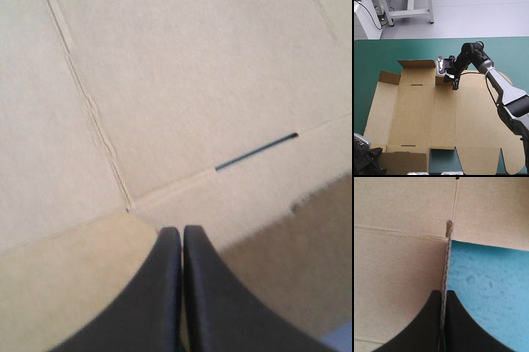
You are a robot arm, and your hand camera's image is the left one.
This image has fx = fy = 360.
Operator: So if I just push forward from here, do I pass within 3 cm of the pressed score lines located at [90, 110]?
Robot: No
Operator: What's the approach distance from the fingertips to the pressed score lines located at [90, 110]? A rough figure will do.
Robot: 14 cm
